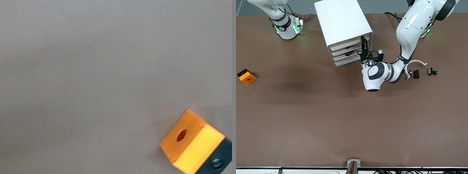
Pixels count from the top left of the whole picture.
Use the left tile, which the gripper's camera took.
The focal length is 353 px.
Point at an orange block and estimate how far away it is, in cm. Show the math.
Position in the image: (198, 148)
Edge pixels: (172, 128), (222, 170)
Apparent size = sqrt((222 - 172)^2 + (170 - 128)^2) = 65 px
Actual size ≈ 9.2 cm
Distance from the camera = focal length * actual size / apparent size = 353 * 9.2 / 65 = 50.0 cm
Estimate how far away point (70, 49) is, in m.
0.502
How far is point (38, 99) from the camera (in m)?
0.523
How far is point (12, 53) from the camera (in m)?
0.502
